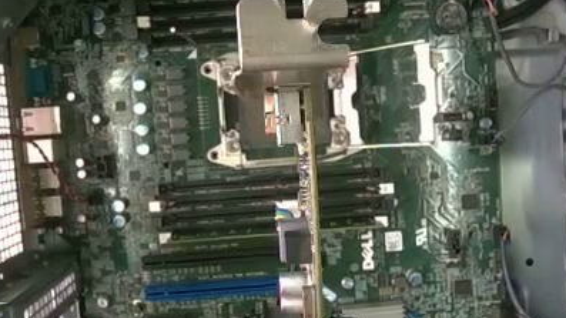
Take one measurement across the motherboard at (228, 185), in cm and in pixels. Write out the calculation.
Real size: about 30.4 cm
Edge pixels: (33, 196), (497, 171)
Size in pixels = sqrt((497 - 33)^2 + (196 - 171)^2) = 465 px
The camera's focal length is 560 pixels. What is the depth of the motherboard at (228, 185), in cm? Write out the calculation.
Distance = focal length * real size / size in pixels = 560 * 30.4 / 465 = 36.6 cm
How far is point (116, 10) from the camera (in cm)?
36.2
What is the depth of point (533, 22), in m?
0.386
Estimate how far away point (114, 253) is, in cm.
37.3
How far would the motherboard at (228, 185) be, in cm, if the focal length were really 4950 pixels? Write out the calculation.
Distance = focal length * real size / size in pixels = 4950 * 30.4 / 465 = 323.6 cm
